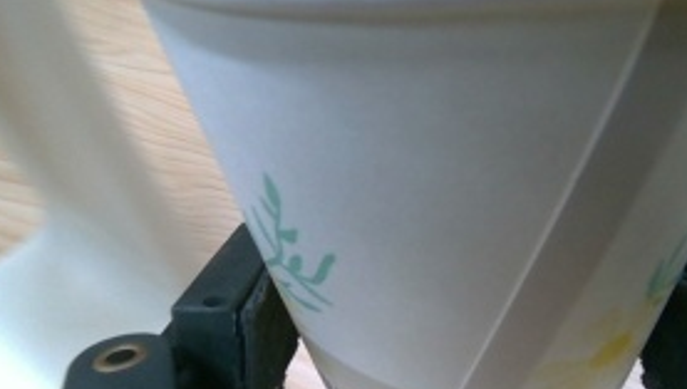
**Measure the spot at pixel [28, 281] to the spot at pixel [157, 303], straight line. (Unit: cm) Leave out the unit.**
7

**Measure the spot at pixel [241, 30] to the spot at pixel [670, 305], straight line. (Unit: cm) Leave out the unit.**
7

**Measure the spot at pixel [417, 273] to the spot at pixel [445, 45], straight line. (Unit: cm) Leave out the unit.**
2

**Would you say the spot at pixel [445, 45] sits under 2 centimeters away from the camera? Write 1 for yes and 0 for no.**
0

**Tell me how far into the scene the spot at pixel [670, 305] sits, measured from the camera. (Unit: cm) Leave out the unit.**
8

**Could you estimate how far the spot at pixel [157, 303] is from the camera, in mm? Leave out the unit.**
205

